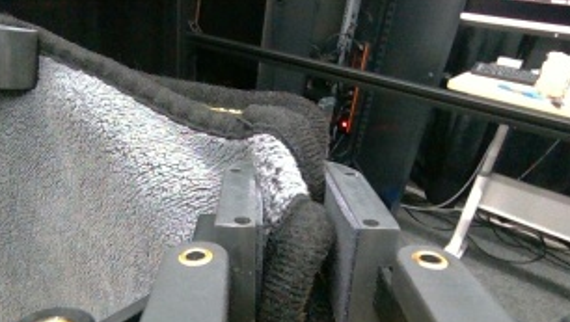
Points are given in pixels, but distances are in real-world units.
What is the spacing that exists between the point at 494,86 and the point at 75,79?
3.793ft

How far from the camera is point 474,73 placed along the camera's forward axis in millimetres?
1250

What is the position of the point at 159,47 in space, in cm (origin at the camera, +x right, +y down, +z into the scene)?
(-44.9, -40.4, 143.4)

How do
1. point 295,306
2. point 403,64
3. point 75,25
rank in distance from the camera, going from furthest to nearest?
point 403,64 → point 75,25 → point 295,306

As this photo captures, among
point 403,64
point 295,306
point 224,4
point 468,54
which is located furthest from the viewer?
point 468,54

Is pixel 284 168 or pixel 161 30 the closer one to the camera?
pixel 284 168

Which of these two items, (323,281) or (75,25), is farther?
(75,25)

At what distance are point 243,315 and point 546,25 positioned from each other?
155.5 cm

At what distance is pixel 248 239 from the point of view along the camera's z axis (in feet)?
0.236

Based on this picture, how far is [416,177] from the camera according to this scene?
2056 millimetres

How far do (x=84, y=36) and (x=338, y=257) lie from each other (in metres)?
1.326

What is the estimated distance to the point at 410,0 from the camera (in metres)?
1.557

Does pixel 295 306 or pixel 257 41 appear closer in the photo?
pixel 295 306

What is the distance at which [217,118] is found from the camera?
112 mm

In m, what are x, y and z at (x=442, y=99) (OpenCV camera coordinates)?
(0.369, -0.144, 0.990)

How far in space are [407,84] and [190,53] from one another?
30.19 inches

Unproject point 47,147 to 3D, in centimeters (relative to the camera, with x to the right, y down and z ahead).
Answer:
(-9.8, -0.5, 16.0)

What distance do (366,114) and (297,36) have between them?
2.224ft

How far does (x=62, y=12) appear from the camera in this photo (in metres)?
1.114

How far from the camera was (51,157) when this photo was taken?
0.521 feet

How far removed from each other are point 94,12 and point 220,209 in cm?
132.5

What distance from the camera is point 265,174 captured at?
95mm

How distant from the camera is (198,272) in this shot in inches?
2.43
